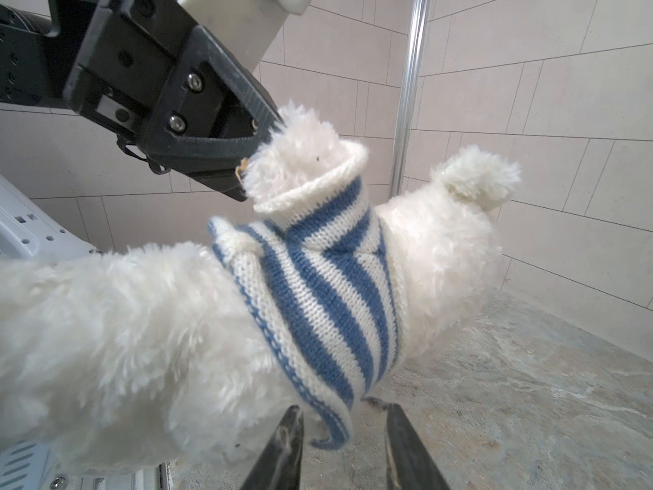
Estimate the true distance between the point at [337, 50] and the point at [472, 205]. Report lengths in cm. 73.7 cm.
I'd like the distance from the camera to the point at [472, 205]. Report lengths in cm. 13.7 cm.
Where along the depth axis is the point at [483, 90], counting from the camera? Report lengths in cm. 67.3 cm.
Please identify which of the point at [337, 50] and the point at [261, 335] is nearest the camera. The point at [261, 335].
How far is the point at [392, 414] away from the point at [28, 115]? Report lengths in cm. 70.6 cm.
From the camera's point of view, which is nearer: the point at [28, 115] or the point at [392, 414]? The point at [392, 414].
